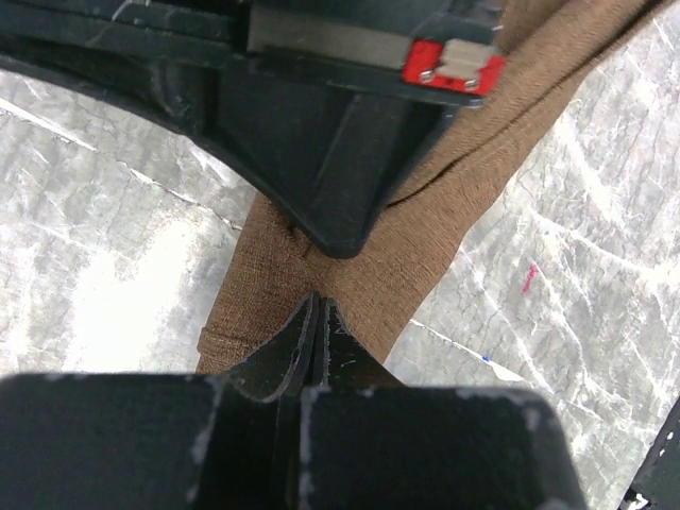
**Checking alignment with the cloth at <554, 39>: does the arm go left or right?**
Right

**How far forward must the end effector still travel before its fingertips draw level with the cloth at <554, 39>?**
0.101 metres

